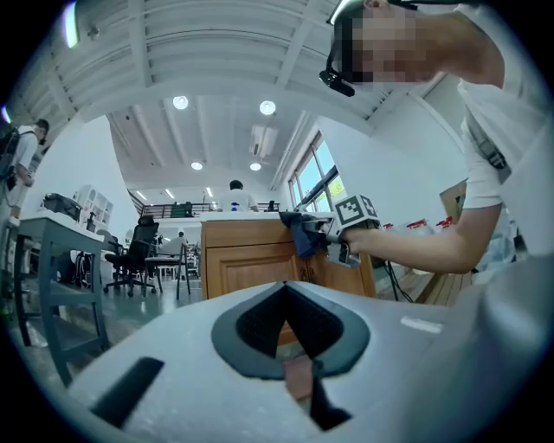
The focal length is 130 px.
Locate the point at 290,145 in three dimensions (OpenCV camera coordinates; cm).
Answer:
(42.5, -307.1, 504.7)

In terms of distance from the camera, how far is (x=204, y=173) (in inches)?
263.34

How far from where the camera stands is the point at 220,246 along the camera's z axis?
317 millimetres

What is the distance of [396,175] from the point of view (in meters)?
1.76

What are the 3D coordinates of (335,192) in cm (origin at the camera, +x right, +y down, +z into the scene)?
(173.2, -82.7, 387.7)

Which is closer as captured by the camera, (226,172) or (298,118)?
(298,118)

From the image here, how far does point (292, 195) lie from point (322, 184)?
102.91 inches

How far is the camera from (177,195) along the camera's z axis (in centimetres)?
624.2

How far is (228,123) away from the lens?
15.387 feet

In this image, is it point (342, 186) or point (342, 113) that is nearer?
point (342, 113)

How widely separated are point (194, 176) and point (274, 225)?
26.916ft

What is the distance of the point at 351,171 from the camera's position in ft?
9.24

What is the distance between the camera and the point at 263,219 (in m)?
0.38

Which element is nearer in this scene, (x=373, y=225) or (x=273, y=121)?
(x=373, y=225)

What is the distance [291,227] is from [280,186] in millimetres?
7288

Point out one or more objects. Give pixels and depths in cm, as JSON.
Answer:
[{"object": "cabinet", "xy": [252, 264], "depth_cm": 33.1}, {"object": "cloth", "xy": [302, 236], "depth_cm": 34.2}]

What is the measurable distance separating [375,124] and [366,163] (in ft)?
2.83

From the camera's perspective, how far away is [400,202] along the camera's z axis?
1763 millimetres
